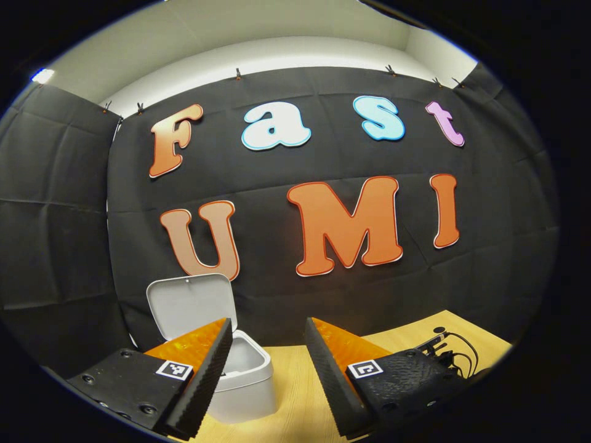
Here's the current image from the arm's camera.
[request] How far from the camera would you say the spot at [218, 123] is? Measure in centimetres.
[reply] 67.6 cm
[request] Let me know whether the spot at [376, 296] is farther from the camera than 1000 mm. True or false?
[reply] false
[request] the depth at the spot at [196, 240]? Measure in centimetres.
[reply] 66.9 cm
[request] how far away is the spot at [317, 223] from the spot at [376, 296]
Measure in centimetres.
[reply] 38.8 cm
